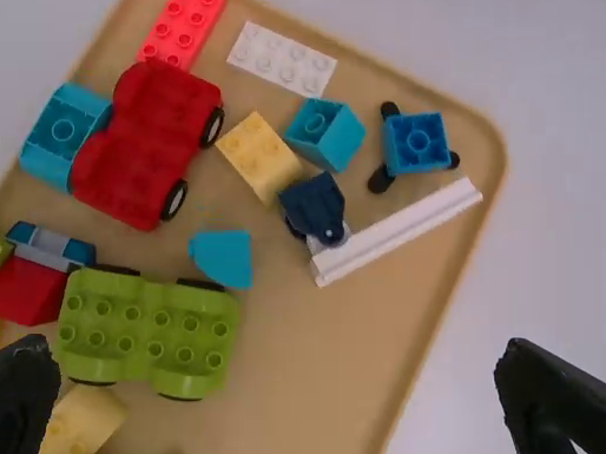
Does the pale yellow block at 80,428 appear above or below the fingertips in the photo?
In the photo, the pale yellow block at 80,428 is below the fingertips.
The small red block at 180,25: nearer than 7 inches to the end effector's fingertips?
no
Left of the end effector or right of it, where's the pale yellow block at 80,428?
The side of the gripper that the pale yellow block at 80,428 is on is the left.
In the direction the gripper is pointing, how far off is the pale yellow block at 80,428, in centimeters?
In the gripper's forward direction, the gap from the tips to the pale yellow block at 80,428 measures 9.2 centimeters.
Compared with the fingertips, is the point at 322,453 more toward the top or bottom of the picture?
The point at 322,453 is nearer the bottom of the picture than the fingertips.
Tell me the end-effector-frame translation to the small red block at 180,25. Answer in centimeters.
In the end effector's own frame, reaching the small red block at 180,25 takes a move of 6.0 centimeters left, 4.2 centimeters up and 24.5 centimeters forward.
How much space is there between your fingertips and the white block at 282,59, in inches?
The straight-line distance between the gripper tips and the white block at 282,59 is 9.2 inches.
